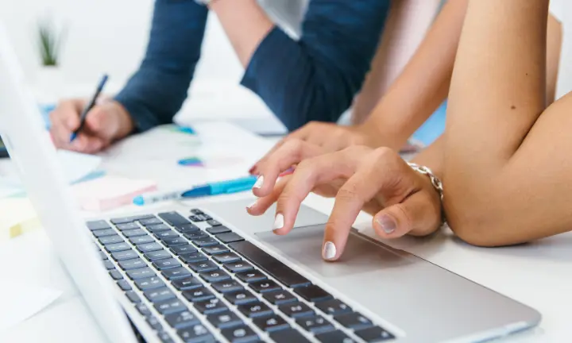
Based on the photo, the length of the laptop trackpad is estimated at 10.6 cm.
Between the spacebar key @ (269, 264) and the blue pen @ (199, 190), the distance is 22.3 cm.
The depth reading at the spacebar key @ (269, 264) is 60.6 cm.
